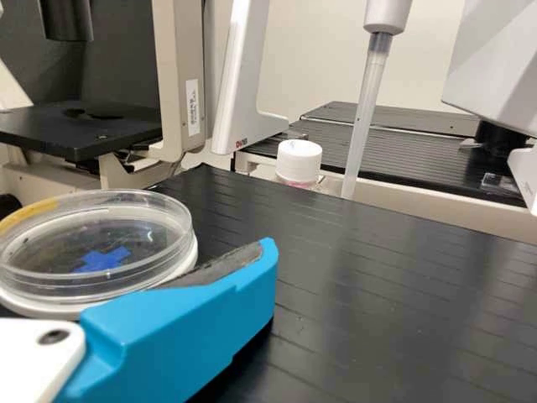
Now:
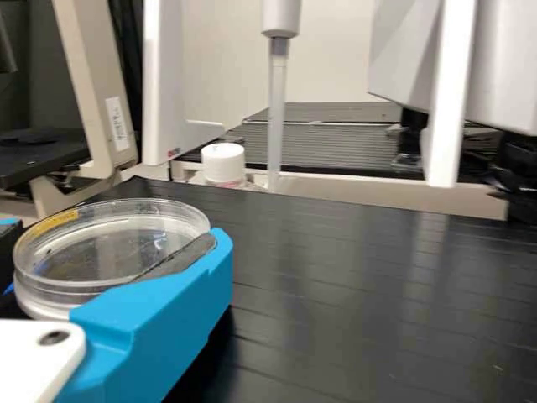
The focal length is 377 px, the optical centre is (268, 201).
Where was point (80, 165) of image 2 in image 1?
[150, 146]
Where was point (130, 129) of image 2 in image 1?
[202, 114]
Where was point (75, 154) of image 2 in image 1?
[147, 133]
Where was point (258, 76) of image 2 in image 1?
[313, 72]
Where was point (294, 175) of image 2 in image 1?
[368, 182]
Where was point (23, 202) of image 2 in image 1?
[84, 176]
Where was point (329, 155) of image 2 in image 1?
[403, 165]
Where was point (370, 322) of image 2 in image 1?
[507, 374]
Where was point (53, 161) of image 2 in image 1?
[125, 138]
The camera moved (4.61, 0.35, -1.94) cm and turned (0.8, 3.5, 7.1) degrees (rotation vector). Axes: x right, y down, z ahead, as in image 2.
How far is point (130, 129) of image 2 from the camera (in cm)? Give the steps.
Same point in image 1: (202, 114)
Lens distortion: small
Corrected for the turn = (202, 114) rotated by (-0.8, -3.5, -7.1) degrees = (168, 129)
Parallax in x = 168 - 130 = 38 px
Pixels from centre = 168 - 268 = -100 px
Depth = (focal length * move right - pixels from centre * move ahead) / parallax = (377 * 4.61 - (-100) * (-1.94)) / 38 = (1737.97 - 194) / 38 = 1543.97 / 38 = 40.6 cm
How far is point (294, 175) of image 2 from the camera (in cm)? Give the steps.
Same point in image 1: (368, 182)
Lens distortion: small
Corrected for the turn = (368, 182) rotated by (-0.8, -3.5, -7.1) degrees = (341, 177)
Parallax in x = 341 - 294 = 47 px
Pixels from centre = 341 - 268 = 73 px
Depth = (focal length * move right - pixels from centre * move ahead) / parallax = (377 * 4.61 - 73 * (-1.94)) / 47 = (1737.97 - (-141.62)) / 47 = 1879.59 / 47 = 40.0 cm
